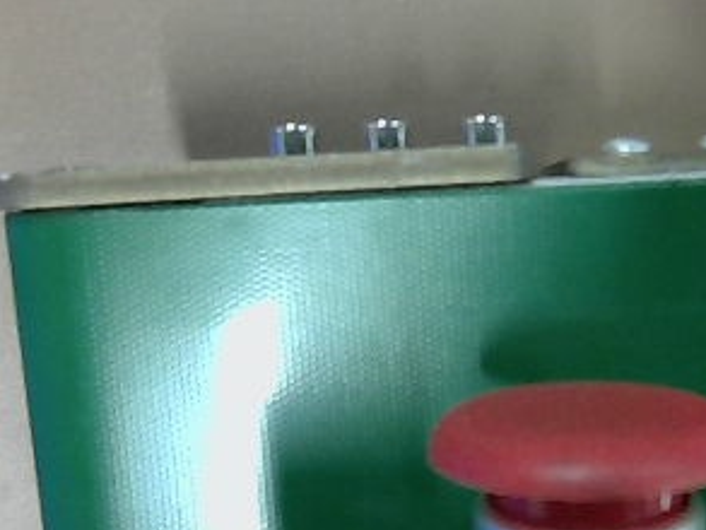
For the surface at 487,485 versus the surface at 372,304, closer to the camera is the surface at 487,485.
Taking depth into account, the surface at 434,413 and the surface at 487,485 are 27 mm apart.
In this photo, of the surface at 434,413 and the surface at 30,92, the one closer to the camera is the surface at 434,413.
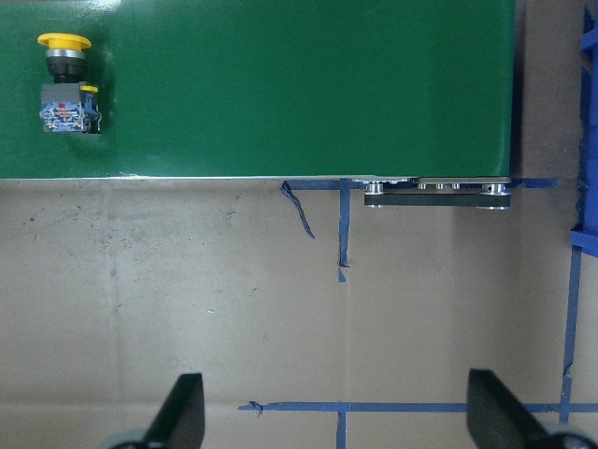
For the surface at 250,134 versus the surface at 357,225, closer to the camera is the surface at 250,134.
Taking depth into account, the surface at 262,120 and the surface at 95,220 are 218 mm apart.
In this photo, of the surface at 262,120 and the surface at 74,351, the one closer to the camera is the surface at 262,120.
